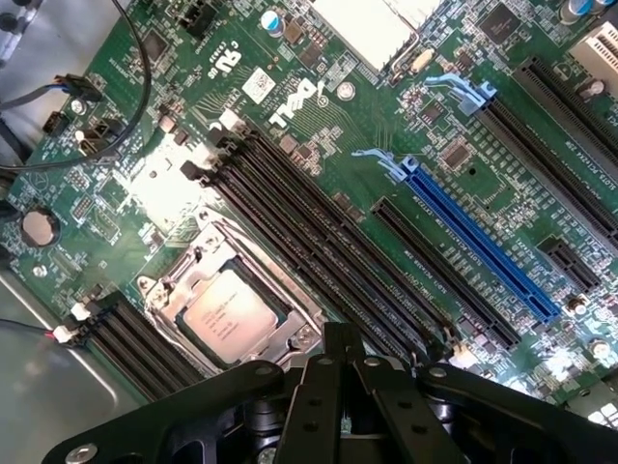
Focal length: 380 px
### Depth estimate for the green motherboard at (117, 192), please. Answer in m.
Close to 0.207 meters.

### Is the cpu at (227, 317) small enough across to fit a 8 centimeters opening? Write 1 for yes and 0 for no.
1

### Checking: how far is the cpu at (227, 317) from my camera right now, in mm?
Close to 200 millimeters.

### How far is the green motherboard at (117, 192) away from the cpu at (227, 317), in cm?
Straight line: 9.1 centimeters.

